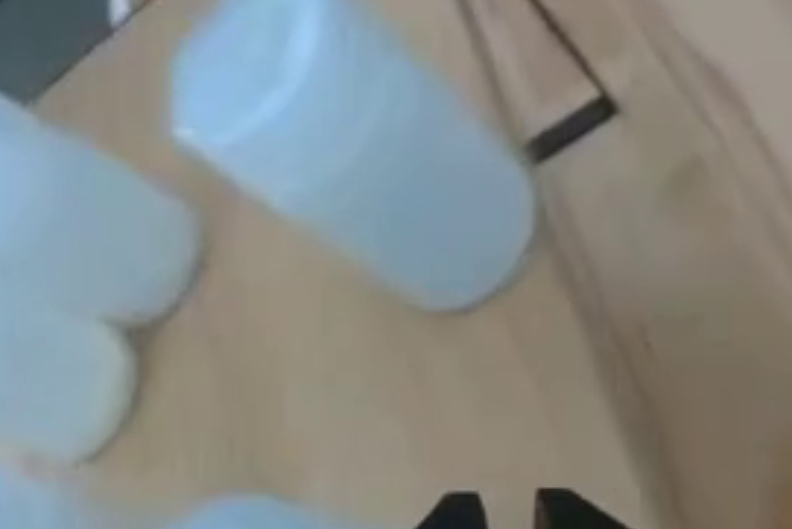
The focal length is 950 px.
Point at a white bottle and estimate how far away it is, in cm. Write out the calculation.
Position in the image: (320, 115)
Edge pixels: (297, 221), (420, 65)
Size in pixels = sqrt((420 - 297)**2 + (221 - 65)**2) = 199 px
Actual size ~ 3.2 cm
Depth = focal length * actual size / size in pixels = 950 * 3.2 / 199 = 15.3 cm
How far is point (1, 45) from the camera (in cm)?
253.6
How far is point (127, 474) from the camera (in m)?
0.21
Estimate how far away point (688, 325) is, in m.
0.30
